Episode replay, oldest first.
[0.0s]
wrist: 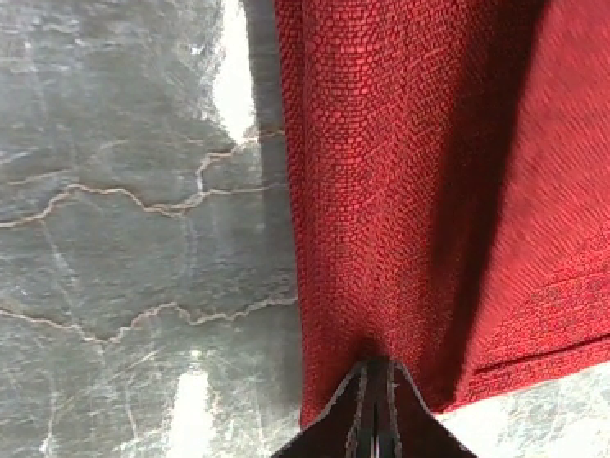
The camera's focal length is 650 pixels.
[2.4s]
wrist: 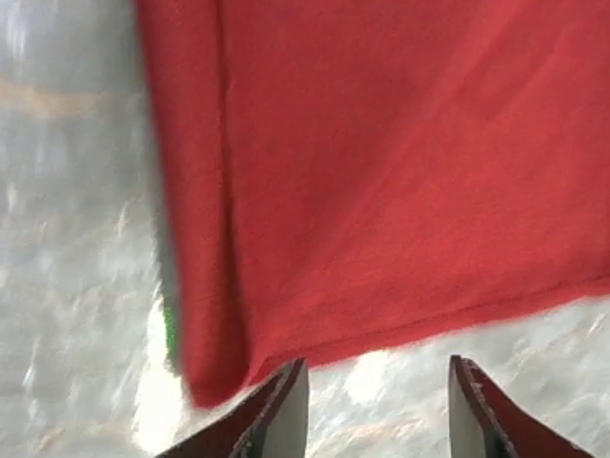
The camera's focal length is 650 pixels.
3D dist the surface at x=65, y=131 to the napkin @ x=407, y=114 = 4.9 in.
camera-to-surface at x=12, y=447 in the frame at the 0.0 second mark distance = 5.0 in.
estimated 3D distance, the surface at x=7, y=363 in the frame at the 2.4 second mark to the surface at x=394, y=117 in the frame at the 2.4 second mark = 6.5 in.
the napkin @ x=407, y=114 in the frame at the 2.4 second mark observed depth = 10.2 in.
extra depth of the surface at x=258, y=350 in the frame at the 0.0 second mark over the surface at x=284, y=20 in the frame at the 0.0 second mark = 1.2 in.
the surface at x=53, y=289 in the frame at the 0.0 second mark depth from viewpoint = 4.6 in.
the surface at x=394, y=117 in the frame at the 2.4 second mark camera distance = 10.1 in.
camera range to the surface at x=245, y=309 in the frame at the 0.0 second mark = 5.2 in.
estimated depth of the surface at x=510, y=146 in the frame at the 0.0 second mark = 5.2 in.
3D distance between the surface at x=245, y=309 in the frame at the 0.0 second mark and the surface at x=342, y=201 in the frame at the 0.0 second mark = 1.2 in.
